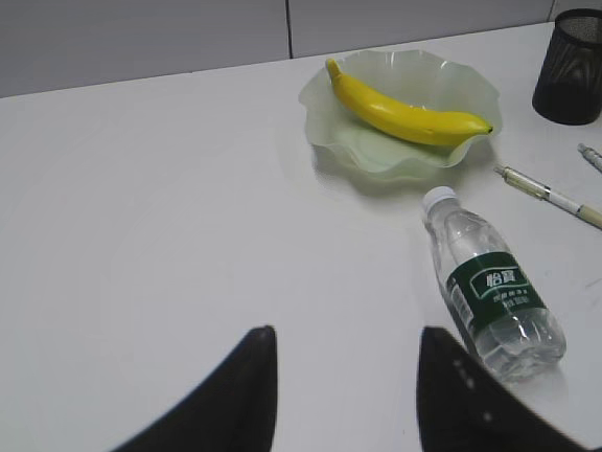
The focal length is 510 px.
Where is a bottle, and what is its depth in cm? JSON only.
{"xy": [516, 336], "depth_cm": 34.1}
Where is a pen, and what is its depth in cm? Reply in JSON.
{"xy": [518, 181], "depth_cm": 51.6}
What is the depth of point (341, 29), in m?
0.70
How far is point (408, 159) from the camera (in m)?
0.48
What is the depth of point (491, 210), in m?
0.50
